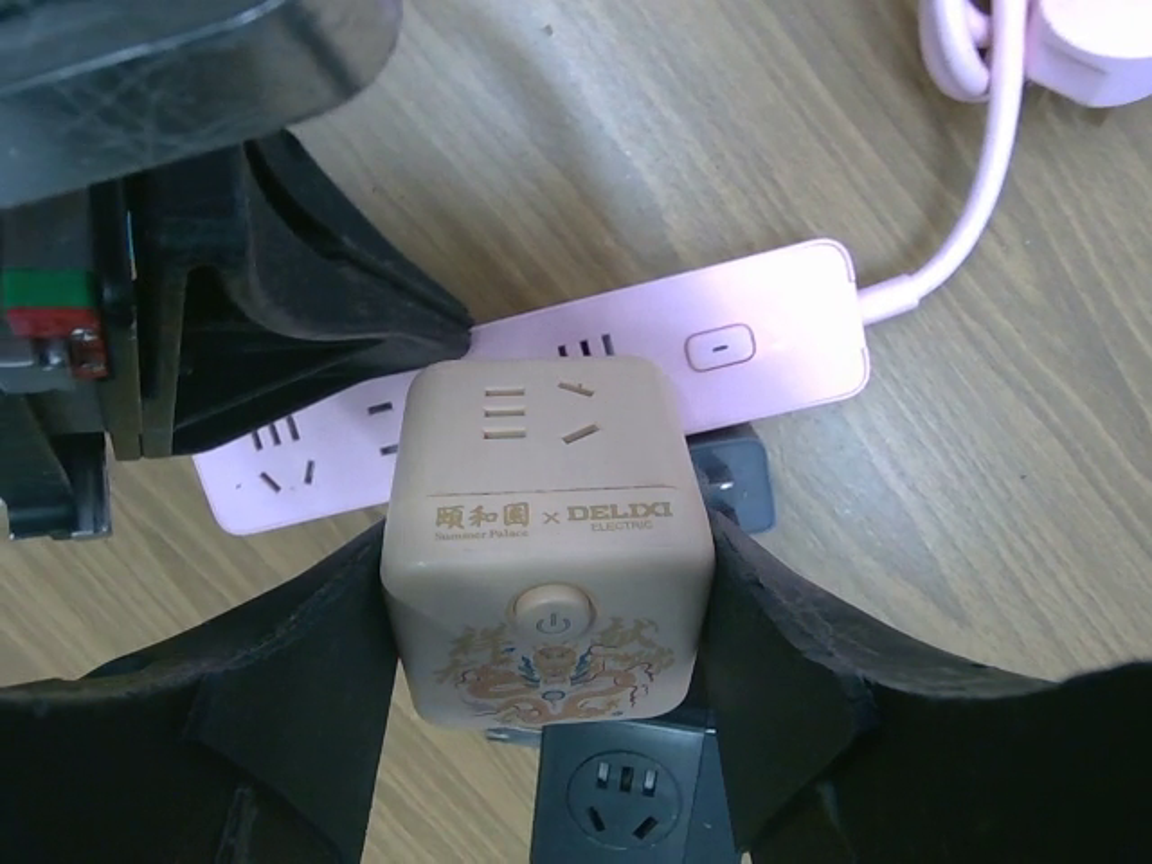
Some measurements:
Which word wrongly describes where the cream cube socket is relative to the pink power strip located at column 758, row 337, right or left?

right

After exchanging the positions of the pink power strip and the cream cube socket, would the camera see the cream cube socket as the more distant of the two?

yes

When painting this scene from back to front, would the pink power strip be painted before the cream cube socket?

yes

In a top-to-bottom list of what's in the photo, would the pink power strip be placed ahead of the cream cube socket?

yes

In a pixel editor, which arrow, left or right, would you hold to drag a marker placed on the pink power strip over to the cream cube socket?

left

